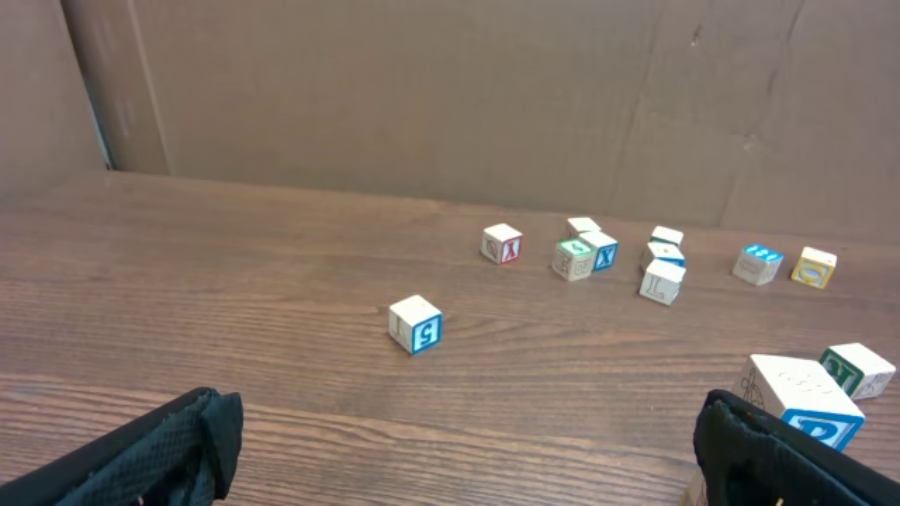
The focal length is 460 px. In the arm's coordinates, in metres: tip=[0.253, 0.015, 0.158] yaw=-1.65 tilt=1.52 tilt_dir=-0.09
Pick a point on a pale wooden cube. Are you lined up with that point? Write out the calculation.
Pale wooden cube: at (414, 316)
Going straight down, the gripper lands: below the image
Gap right in the image: about -0.017 m
Gap up in the image: about 0.216 m
Image right, in the arm's axes = (cos(yaw), sin(yaw)) = (cos(-1.65), sin(-1.65)) = (-0.079, -0.997)
Image up, in the arm's axes = (-sin(yaw), cos(yaw)) = (0.997, -0.079)
Move = gap right * image right + gap up * image up = -0.017 * (-0.079, -0.997) + 0.216 * (0.997, -0.079) = (0.217, 0.000) m
Target = tip + move = (0.253, 0.015) + (0.217, 0.000) = (0.470, 0.015) m
Length of the move = sqrt(0.217^2 + 0.000^2) = 0.217 m
Lined up (within 0.02 m)? 0.217 >= 0.02, so no
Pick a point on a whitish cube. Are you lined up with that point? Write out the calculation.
Whitish cube: at (573, 255)
Going straight down, the gripper lands: below the image
Gap right in the image: about 0.131 m
Gap up in the image: about 0.328 m
Image right, in the arm's axes = (cos(yaw), sin(yaw)) = (cos(-1.65), sin(-1.65)) = (-0.079, -0.997)
Image up, in the arm's axes = (-sin(yaw), cos(yaw)) = (0.997, -0.079)
Move = gap right * image right + gap up * image up = 0.131 * (-0.079, -0.997) + 0.328 * (0.997, -0.079) = (0.317, -0.157) m
Target = tip + move = (0.253, 0.015) + (0.317, -0.157) = (0.570, -0.142) m
Length of the move = sqrt(0.317^2 + (-0.157)^2) = 0.354 m
Lined up (within 0.02 m)? 0.354 >= 0.02, so no
